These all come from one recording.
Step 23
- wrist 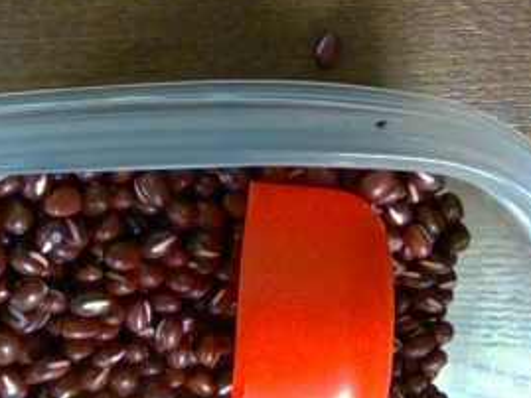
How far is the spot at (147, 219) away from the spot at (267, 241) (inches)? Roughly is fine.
1 in
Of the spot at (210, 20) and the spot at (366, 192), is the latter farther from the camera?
No
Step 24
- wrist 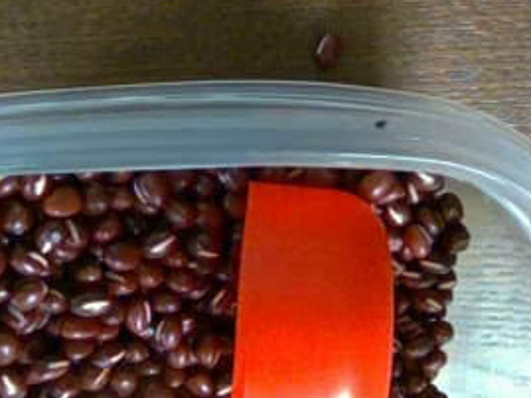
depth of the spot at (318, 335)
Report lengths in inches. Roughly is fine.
4 in
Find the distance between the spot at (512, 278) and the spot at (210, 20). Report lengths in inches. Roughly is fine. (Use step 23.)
4 in
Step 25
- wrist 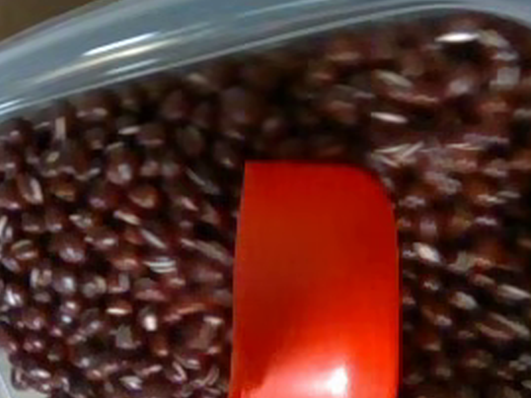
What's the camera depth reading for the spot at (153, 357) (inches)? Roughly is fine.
6 in
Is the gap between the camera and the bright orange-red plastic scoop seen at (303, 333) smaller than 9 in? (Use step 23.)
Yes
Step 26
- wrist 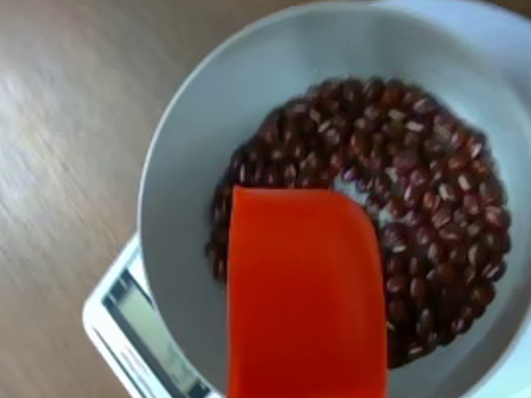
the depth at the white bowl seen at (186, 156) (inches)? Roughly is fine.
8 in
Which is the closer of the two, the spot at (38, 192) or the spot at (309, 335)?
The spot at (309, 335)
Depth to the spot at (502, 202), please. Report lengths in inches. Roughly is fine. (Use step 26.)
8 in
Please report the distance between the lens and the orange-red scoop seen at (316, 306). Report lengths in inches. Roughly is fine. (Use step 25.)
4 in
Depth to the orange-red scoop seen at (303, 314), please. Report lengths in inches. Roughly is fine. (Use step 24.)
4 in
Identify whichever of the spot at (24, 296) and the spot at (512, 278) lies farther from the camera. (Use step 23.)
The spot at (512, 278)
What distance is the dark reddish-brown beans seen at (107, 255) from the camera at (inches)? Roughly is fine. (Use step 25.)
5 in
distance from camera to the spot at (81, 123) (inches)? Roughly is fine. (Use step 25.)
5 in
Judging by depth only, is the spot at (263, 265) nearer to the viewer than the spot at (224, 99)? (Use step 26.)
Yes
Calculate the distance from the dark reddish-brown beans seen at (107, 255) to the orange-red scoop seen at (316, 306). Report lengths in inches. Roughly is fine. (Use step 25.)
2 in
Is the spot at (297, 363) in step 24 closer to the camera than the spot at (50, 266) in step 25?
Yes
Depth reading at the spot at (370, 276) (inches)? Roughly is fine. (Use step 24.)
5 in
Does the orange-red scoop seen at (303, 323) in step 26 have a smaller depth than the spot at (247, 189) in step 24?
Yes
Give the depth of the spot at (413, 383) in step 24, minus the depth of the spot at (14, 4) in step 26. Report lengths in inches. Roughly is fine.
-8 in
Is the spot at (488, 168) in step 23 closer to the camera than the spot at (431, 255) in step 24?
Yes
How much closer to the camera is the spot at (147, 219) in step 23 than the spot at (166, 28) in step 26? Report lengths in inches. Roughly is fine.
7 in
